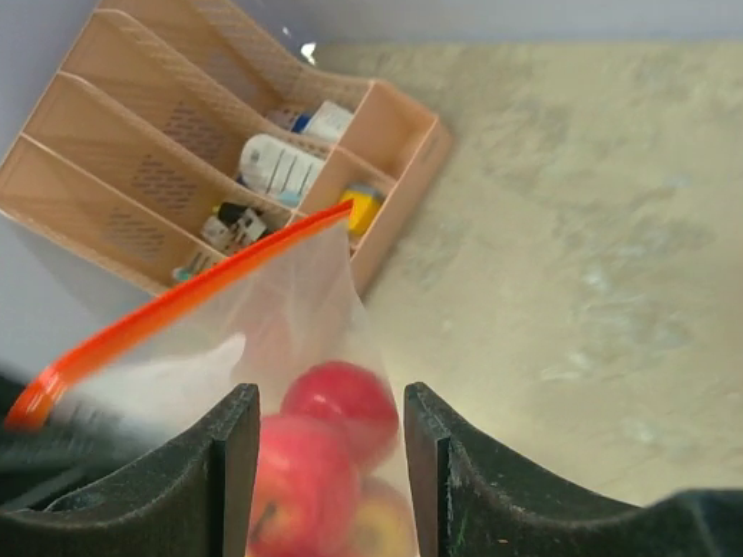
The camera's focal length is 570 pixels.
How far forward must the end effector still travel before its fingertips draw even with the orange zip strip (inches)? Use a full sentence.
The remaining forward travel before the fingers are even with the orange zip strip is 1.2 in.
